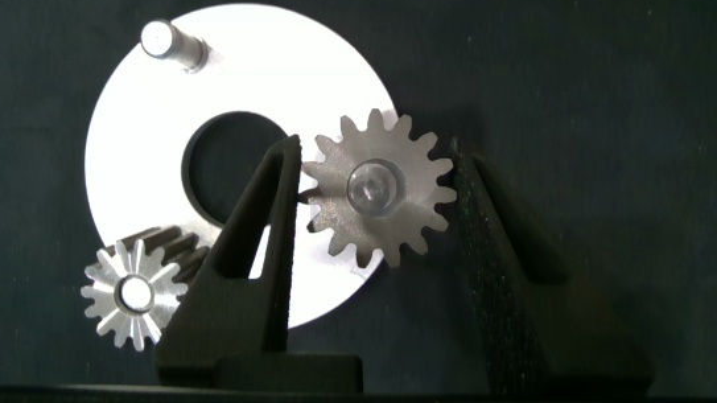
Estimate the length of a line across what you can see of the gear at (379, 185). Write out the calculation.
Actual span ≈ 4.1 cm
Edge pixels: (370, 114), (389, 264)
Span in the image = √((389 − 370)² + (264 − 114)²) = 151 px
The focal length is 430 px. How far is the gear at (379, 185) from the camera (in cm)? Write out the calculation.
Distance = focal length × actual span ÷ span in the image = 430 × 4.1 ÷ 151 = 11.7 cm
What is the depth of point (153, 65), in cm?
17.6
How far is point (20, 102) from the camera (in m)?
0.189
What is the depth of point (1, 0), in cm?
18.7
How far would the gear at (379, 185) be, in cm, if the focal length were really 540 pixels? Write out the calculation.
Distance = focal length × actual span ÷ span in the image = 540 × 4.1 ÷ 151 = 14.7 cm
